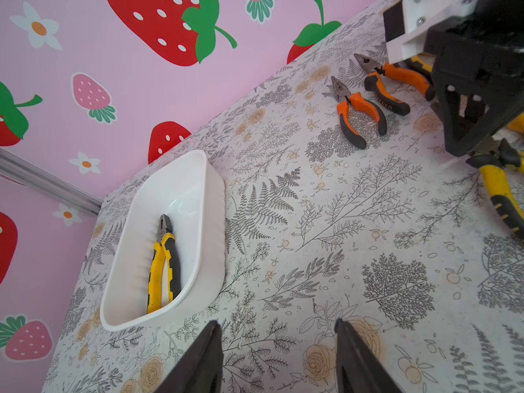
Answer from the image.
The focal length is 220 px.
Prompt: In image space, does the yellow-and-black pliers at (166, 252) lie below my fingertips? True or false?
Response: False.

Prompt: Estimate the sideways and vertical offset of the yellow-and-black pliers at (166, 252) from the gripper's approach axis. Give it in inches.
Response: 7.1 in left / 5.0 in down.

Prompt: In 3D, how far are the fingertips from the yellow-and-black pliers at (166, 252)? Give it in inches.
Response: 11.8 in.

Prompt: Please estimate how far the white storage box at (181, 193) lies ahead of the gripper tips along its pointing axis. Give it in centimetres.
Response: Roughly 31.4 cm.

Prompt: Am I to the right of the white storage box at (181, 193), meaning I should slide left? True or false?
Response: True.

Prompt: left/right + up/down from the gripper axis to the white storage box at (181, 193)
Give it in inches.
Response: 7.6 in left / 3.2 in down.

